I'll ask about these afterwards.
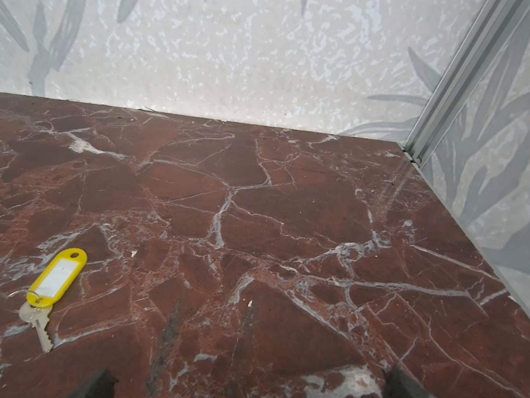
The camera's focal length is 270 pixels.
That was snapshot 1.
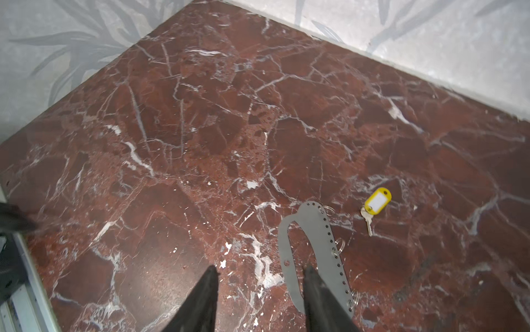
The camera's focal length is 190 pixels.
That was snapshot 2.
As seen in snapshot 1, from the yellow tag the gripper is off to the right.
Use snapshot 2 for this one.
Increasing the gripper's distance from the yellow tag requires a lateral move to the left.
